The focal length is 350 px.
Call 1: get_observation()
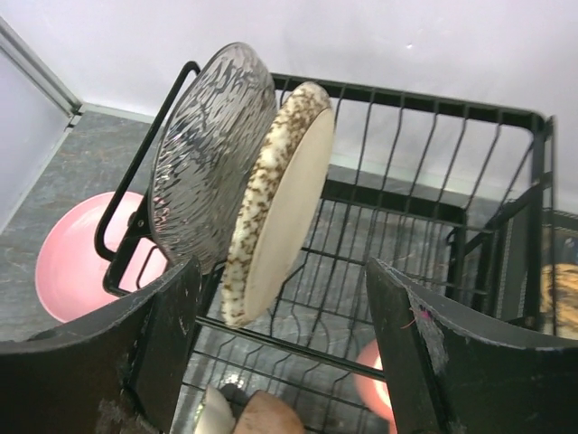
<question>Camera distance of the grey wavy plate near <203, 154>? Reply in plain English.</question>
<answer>18 centimetres from the camera.</answer>
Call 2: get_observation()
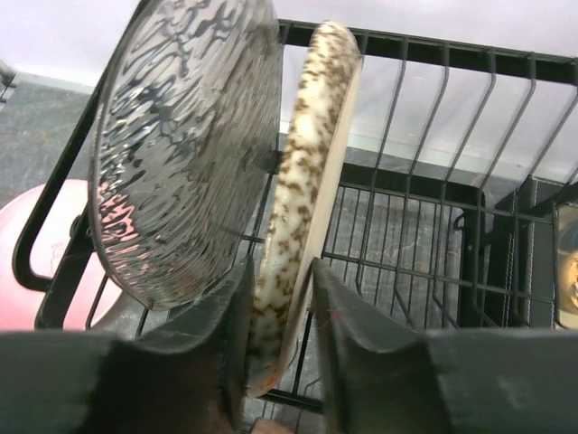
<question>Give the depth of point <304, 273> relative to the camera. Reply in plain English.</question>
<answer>Approximately 12 centimetres.</answer>
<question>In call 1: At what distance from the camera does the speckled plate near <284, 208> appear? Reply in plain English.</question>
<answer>Estimated at 20 centimetres.</answer>
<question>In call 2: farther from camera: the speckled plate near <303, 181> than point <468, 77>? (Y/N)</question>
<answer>N</answer>
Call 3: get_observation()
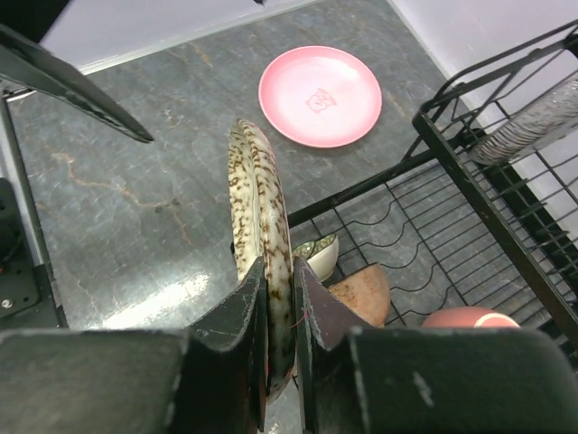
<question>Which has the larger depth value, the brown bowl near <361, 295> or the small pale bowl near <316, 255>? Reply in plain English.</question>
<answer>The small pale bowl, I'd say.</answer>
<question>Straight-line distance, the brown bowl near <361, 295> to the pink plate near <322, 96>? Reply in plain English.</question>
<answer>About 37 centimetres apart.</answer>
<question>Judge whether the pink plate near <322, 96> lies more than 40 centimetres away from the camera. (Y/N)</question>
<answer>Y</answer>
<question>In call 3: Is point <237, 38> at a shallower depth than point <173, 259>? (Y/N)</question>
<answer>N</answer>
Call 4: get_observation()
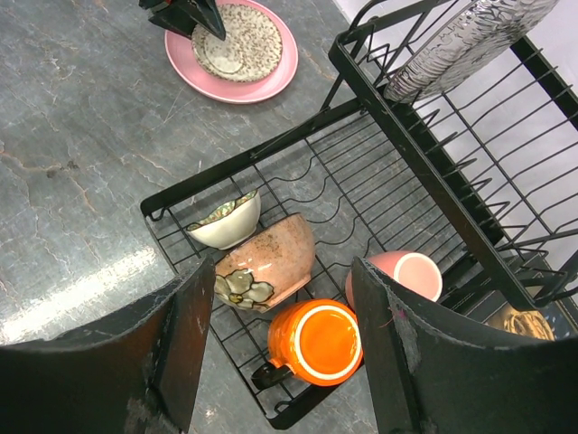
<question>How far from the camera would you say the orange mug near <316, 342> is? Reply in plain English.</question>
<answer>Roughly 35 centimetres from the viewpoint.</answer>
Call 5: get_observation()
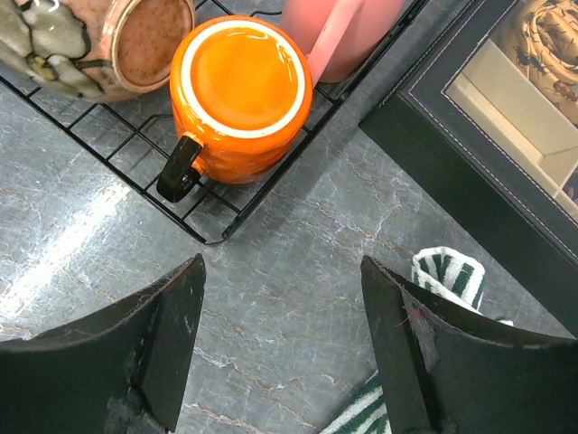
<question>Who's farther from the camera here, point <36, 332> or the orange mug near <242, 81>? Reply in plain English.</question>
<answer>That's point <36, 332>.</answer>
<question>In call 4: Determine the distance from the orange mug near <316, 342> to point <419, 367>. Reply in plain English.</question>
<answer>Straight line: 29 centimetres.</answer>
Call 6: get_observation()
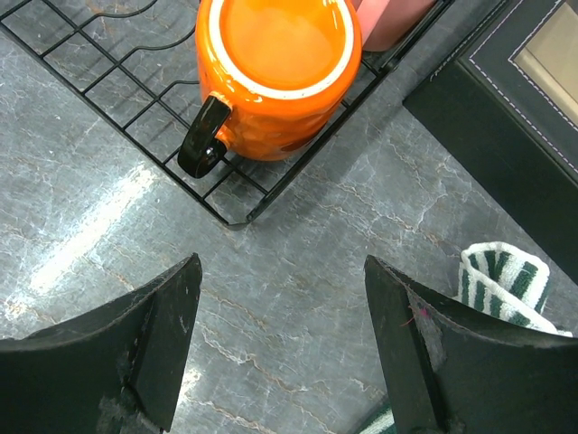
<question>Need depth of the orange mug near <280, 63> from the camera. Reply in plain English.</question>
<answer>The depth is 17 centimetres.</answer>
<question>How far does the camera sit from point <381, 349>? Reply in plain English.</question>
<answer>The camera is 13 centimetres from point <381, 349>.</answer>
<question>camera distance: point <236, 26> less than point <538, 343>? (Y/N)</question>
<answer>N</answer>
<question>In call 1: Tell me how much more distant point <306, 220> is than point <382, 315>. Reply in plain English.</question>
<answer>Roughly 13 centimetres.</answer>
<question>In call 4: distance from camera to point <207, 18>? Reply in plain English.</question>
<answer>Its depth is about 45 centimetres.</answer>
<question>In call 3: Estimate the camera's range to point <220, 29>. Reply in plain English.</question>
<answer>Estimated at 64 centimetres.</answer>
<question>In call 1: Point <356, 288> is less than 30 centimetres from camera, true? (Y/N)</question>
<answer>N</answer>
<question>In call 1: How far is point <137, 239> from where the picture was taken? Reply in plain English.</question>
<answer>Estimated at 26 centimetres.</answer>
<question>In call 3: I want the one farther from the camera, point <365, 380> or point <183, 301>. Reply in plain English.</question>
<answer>Point <183, 301> is the more distant one.</answer>
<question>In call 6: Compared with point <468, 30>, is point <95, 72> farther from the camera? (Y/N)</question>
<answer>N</answer>
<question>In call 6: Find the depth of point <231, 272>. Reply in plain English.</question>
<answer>26 centimetres or so.</answer>
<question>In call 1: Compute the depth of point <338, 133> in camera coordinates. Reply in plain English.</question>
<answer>I'd say 52 centimetres.</answer>
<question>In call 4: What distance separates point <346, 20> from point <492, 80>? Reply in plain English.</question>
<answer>I'd say 28 centimetres.</answer>
